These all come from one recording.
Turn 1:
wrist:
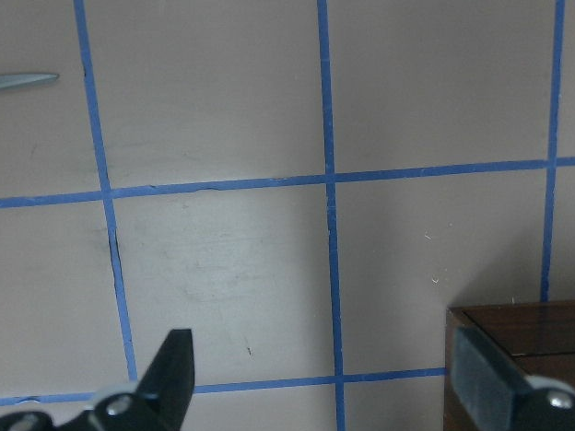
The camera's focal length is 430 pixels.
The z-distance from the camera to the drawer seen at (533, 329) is 44.0 cm.
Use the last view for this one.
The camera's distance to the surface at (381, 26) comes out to 43.7 cm.
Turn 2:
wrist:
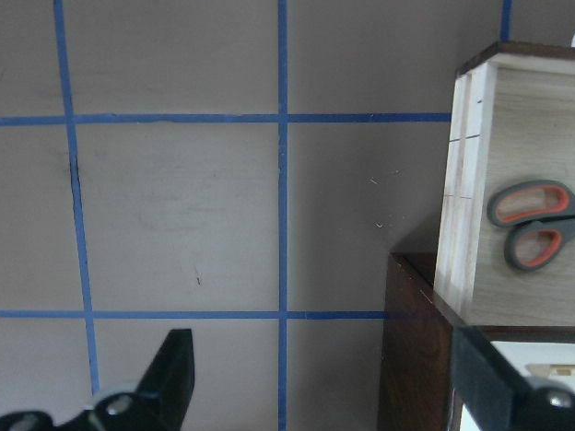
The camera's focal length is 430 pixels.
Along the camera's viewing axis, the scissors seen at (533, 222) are 39.7 cm out.
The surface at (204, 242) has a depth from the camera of 50.6 cm.
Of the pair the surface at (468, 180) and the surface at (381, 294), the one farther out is the surface at (381, 294).
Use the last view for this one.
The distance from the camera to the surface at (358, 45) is 46.8 cm.
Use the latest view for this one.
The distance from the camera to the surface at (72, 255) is 51.0 cm.
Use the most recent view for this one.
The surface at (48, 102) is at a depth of 48.0 cm.
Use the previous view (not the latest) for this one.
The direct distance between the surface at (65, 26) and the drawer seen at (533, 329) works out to 57.2 cm.
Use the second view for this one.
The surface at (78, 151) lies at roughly 48.9 cm from the camera.
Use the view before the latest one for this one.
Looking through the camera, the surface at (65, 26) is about 43.2 cm away.
